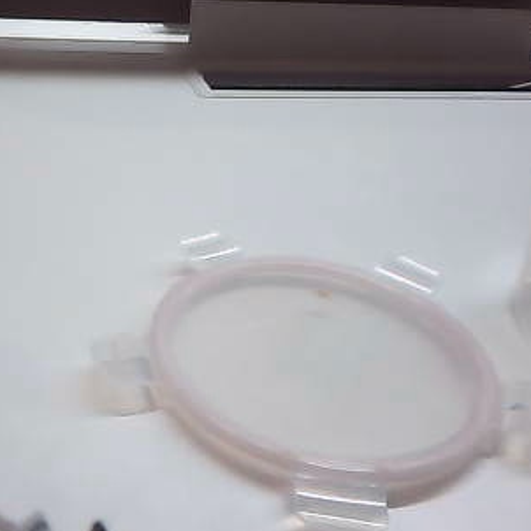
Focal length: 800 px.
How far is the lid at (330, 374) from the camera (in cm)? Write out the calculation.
Real size: about 15.7 cm
Endpoints: (150, 349), (498, 398)
Size in pixels = sqrt((498 - 150)^2 + (398 - 349)^2) = 351 px
Distance = focal length * real size / size in pixels = 800 * 15.7 / 351 = 35.8 cm
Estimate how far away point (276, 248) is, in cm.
46.8
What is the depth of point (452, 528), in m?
0.298
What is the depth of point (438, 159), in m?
0.606
